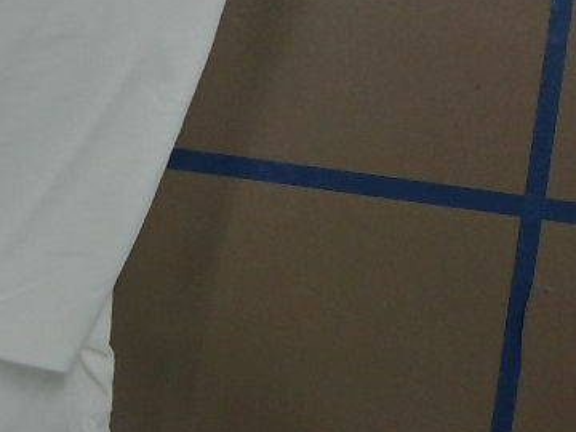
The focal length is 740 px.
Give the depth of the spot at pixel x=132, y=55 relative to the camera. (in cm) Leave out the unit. 31.3
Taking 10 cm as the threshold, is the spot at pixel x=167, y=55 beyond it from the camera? yes
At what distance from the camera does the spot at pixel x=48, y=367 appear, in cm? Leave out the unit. 30.5
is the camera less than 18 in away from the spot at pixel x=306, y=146 yes
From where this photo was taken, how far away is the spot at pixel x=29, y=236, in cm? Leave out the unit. 31.2
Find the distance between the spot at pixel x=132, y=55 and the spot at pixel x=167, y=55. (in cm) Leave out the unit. 1.6
